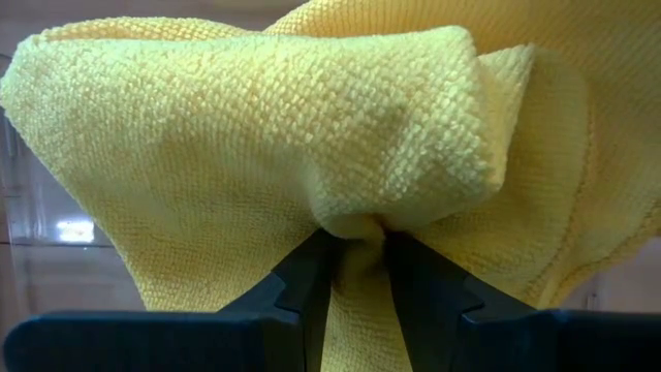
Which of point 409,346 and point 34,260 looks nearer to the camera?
point 409,346

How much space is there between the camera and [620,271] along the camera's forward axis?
13.2cm

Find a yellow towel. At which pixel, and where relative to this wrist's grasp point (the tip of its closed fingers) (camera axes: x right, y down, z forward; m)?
(309, 134), offset (-0.016, -0.032, -0.032)

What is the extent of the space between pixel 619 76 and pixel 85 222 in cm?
18.2

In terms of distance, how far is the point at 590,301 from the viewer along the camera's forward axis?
5.27 inches

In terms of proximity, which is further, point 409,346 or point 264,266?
point 264,266

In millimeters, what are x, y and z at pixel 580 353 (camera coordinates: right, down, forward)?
(27, 18, 36)

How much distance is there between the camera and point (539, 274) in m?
0.10

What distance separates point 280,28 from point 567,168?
9.5 cm

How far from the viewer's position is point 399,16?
0.318 feet

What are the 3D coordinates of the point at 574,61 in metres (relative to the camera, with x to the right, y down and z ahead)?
(0.072, -0.038, 0.098)

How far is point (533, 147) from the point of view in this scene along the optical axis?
0.322 feet

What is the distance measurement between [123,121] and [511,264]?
4.51 inches

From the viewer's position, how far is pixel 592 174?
0.10 metres

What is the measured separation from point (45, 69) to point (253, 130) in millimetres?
61

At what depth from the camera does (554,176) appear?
9.8 cm

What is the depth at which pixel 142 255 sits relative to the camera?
0.11 meters

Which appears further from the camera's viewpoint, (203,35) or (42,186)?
(42,186)
